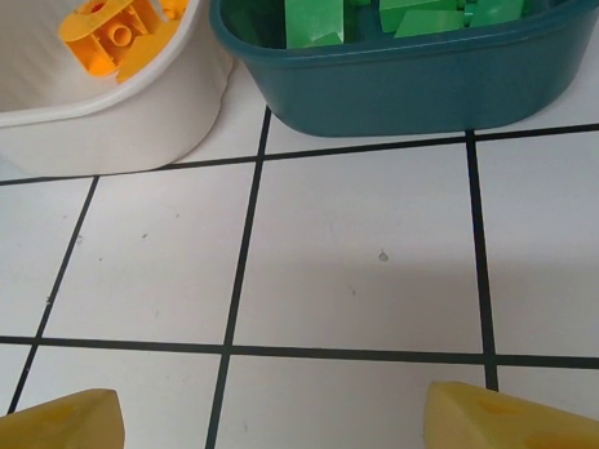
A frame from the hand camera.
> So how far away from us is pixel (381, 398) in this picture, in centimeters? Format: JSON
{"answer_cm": 18.4}
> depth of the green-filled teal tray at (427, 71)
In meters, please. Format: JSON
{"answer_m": 0.193}
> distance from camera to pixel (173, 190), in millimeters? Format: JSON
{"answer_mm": 263}
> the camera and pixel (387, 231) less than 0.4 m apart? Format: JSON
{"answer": true}
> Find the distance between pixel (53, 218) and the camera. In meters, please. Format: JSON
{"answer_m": 0.275}
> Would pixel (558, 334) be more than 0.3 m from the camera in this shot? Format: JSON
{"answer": false}
